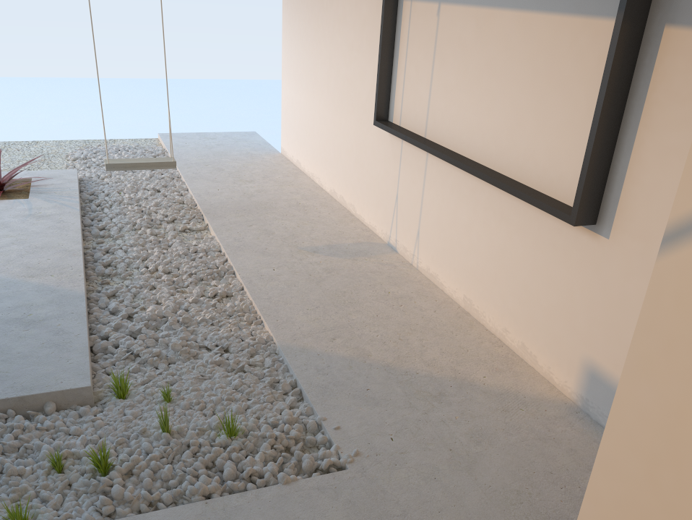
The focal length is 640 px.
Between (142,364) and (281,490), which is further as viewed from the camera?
(142,364)

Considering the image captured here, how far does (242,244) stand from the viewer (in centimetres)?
419

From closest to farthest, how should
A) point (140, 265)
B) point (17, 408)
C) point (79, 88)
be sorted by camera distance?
1. point (17, 408)
2. point (140, 265)
3. point (79, 88)

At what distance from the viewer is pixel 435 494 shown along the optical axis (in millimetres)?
2116

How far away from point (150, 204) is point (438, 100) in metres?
2.45

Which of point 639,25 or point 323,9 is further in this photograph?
point 323,9

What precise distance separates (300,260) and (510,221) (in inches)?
56.7

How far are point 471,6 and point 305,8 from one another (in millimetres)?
2609

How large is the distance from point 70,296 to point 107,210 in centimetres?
162

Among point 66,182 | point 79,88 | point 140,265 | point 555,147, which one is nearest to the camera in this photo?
point 555,147

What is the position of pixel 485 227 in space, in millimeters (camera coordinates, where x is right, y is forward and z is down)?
(698, 3233, -161)

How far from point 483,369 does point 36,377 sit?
1914mm

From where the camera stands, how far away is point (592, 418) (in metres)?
2.58

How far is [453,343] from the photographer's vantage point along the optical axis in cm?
311

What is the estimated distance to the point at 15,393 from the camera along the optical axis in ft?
7.97

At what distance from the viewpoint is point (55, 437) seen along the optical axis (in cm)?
233

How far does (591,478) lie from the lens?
1.42 meters

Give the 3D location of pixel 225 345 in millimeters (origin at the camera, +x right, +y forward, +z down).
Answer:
(-576, 3011, 405)

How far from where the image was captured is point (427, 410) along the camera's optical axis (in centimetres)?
257

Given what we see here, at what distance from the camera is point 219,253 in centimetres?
411

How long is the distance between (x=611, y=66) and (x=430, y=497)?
62.8 inches

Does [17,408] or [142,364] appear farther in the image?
[142,364]

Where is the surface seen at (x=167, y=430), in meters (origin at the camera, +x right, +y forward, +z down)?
(-0.66, 2.33, 0.63)
